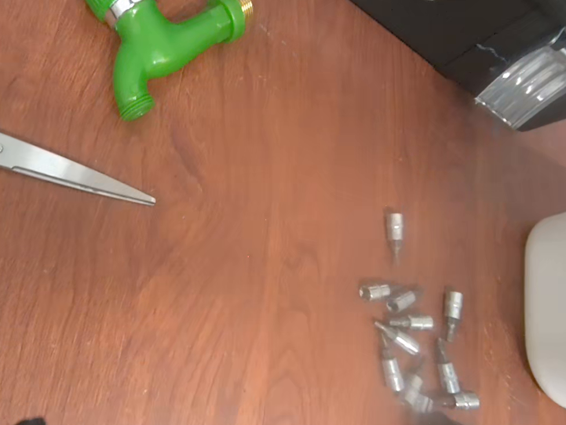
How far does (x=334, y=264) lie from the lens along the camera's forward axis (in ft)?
0.868

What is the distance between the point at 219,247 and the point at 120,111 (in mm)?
91

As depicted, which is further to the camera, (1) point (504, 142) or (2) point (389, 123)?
(1) point (504, 142)

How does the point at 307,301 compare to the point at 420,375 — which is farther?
the point at 420,375

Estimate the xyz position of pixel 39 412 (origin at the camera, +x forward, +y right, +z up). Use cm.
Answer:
(16.8, -11.3, -8.6)

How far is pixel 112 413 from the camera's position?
18.3cm

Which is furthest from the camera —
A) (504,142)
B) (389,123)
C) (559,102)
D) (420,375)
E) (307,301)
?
(504,142)

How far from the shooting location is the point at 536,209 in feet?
1.255

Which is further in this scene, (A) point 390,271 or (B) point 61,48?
(A) point 390,271

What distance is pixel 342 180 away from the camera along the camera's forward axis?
0.281 meters

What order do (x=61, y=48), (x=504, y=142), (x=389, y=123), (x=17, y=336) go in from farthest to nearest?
(x=504, y=142), (x=389, y=123), (x=61, y=48), (x=17, y=336)

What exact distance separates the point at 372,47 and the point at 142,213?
0.224m

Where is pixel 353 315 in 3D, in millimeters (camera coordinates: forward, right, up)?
(264, 44, -63)

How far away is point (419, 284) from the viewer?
0.297 metres

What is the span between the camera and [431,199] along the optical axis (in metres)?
0.320

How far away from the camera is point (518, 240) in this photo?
36.1cm

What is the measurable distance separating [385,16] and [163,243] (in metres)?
0.245

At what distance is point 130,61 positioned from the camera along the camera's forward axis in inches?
7.84

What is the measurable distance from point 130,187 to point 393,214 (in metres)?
0.183

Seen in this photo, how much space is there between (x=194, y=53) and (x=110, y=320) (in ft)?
0.485

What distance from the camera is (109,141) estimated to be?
0.205 metres

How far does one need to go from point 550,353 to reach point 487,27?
0.226 m

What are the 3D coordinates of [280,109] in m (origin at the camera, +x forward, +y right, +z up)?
(0.266, -0.004, 0.066)
